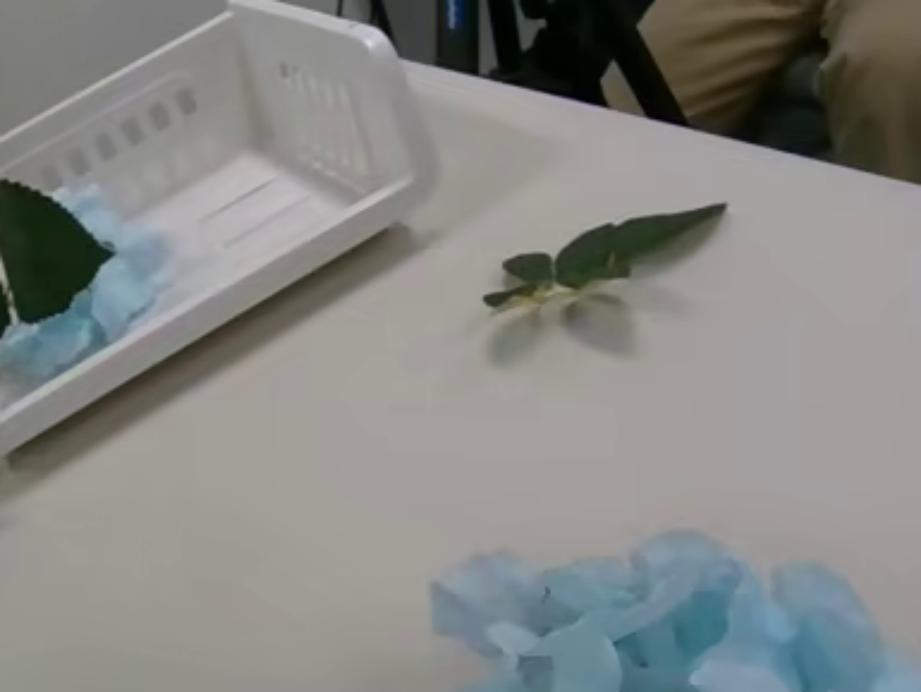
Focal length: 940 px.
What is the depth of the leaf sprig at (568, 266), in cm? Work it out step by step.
True size ≈ 14.4 cm
Opposite edges: (483, 297), (724, 212)
Size in the image = √((724 - 483)² + (297 - 212)²) = 256 px
Depth = focal length · true size / size in the image = 940 · 14.4 / 256 = 52.9 cm
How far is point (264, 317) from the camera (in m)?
0.611
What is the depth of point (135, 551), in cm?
48.4
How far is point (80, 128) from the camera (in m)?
0.734
